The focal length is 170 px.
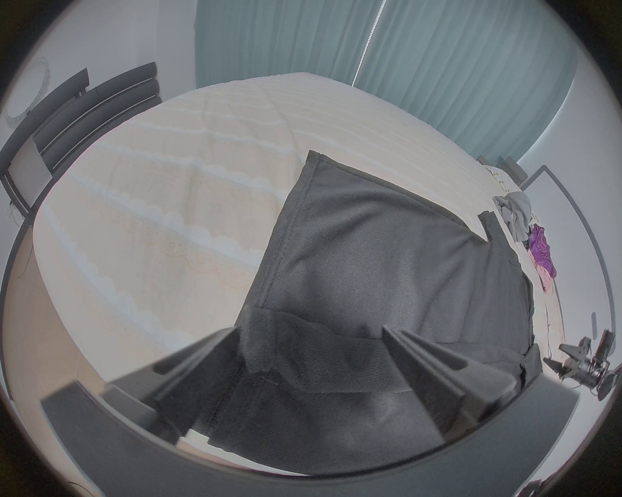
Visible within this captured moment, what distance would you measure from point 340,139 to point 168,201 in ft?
0.900

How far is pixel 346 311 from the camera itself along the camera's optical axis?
0.385 ft

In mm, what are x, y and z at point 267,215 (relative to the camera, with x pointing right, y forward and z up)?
(-39, 149, 31)

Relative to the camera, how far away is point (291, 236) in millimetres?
139

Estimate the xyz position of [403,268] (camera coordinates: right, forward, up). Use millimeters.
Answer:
(89, 149, -19)

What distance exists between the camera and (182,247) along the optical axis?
115mm

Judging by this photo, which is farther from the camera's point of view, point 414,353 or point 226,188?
point 226,188

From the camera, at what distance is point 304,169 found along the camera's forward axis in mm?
188

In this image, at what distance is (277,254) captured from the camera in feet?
0.422

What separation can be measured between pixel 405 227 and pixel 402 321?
0.107 metres

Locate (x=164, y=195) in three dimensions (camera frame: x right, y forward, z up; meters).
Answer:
(-0.146, 0.131, 0.053)

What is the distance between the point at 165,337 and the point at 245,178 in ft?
0.528

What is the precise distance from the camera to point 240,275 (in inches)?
4.64

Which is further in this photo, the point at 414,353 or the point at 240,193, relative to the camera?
the point at 240,193

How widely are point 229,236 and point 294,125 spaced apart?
244 millimetres

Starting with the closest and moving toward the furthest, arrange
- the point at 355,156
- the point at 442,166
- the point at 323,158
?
the point at 323,158 < the point at 355,156 < the point at 442,166

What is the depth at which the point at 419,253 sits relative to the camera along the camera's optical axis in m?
0.164

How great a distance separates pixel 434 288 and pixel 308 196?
0.527ft

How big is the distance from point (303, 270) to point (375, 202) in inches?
4.81

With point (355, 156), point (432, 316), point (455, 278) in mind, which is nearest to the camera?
point (432, 316)

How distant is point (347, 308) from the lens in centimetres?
11.9

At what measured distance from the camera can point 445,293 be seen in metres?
0.147
